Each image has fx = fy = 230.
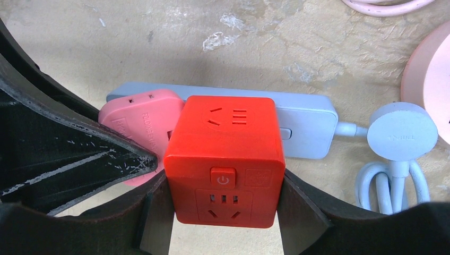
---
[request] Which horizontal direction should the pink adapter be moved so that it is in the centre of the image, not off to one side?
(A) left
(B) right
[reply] B
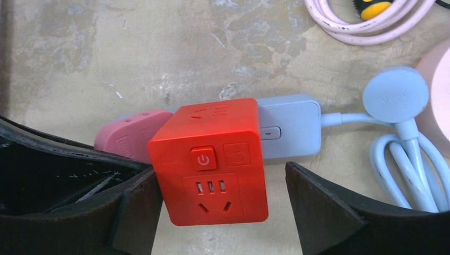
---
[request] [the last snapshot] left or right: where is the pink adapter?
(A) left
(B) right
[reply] B
